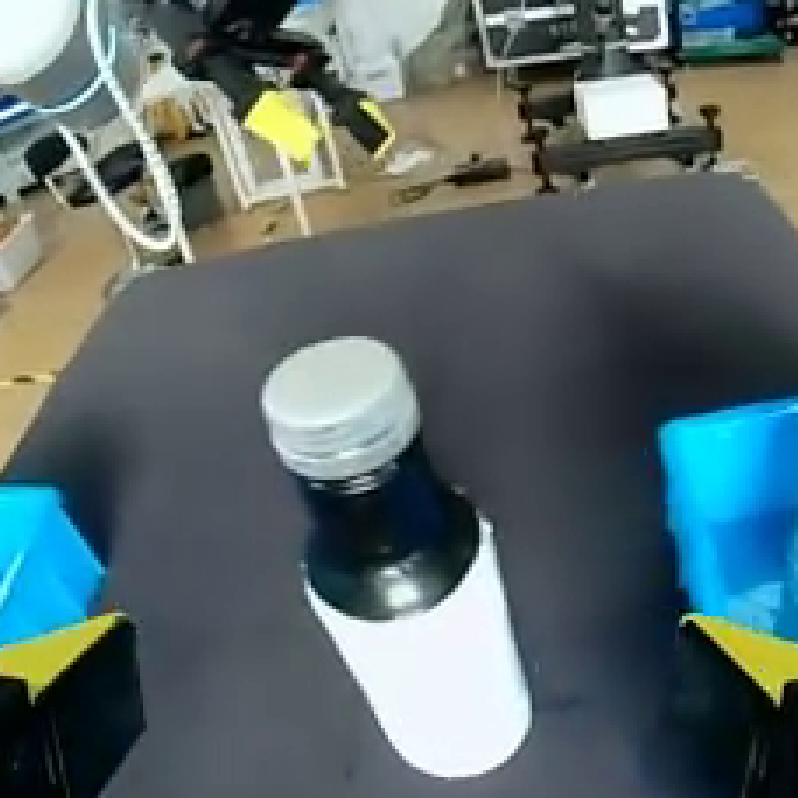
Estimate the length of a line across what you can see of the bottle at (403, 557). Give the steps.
Physical span ≈ 6.1 cm
Edge pixels: (305, 582), (492, 536)
Span in the image = √((492 − 305)² + (582 − 536)²) = 193 px
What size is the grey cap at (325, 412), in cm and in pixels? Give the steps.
Physical span ≈ 3.9 cm
Edge pixels: (272, 431), (411, 384)
Span in the image = √((411 − 272)² + (431 − 384)²) = 147 px
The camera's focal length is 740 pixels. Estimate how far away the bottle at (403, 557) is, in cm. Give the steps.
Distance = focal length × physical span / span in the image = 740 × 6.1 / 193 = 23.4 cm
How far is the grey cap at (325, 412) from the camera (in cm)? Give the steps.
Distance = focal length × physical span / span in the image = 740 × 3.9 / 147 = 19.6 cm
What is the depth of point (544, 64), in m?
3.363
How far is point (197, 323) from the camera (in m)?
0.655
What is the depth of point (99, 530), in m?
0.454
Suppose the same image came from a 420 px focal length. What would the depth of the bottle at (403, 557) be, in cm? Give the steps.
Distance = focal length × physical span / span in the image = 420 × 6.1 / 193 = 13.3 cm
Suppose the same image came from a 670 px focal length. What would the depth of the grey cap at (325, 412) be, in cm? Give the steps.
Distance = focal length × physical span / span in the image = 670 × 3.9 / 147 = 17.8 cm
